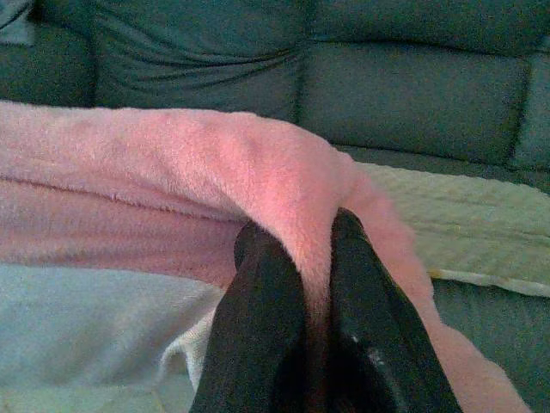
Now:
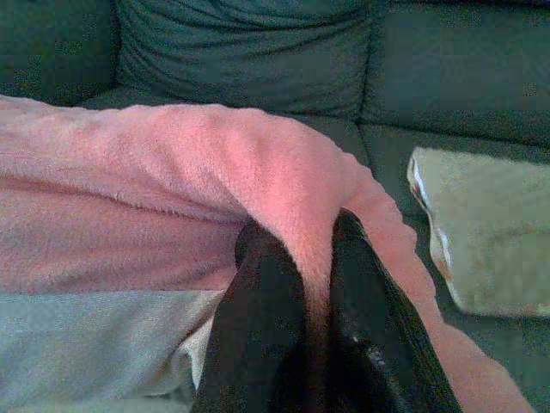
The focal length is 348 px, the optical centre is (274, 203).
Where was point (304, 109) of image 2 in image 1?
hidden
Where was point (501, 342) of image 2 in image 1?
hidden
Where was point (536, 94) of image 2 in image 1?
[435, 115]
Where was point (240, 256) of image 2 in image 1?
on the gripper
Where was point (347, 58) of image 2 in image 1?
[282, 87]
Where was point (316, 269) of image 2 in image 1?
moved
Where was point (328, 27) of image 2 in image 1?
[264, 62]
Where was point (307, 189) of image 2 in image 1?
moved
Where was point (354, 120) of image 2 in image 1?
hidden
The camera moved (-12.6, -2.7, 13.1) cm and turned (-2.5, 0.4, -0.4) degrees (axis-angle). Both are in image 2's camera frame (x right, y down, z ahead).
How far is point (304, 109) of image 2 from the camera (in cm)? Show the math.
Same point in image 1: hidden, so can't triangulate
Depth by eye ≈ 68.5 cm
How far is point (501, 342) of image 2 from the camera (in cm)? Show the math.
Same point in image 1: hidden, so can't triangulate
Depth by eye ≈ 31.8 cm
